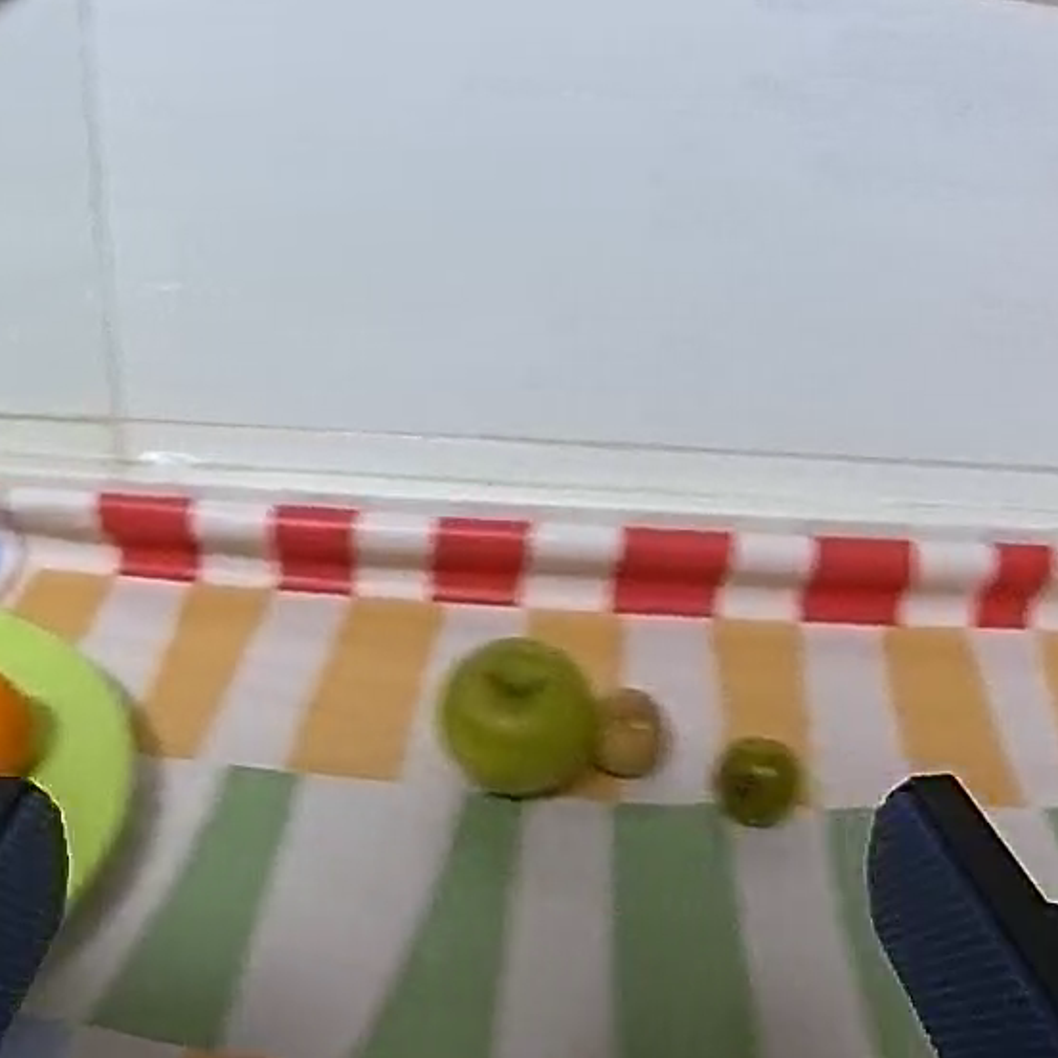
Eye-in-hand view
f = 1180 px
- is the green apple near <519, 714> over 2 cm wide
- yes
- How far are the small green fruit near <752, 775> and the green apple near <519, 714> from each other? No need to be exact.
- about 7 cm
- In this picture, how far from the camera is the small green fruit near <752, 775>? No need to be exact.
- about 35 cm
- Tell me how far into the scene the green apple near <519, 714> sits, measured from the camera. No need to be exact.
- about 35 cm
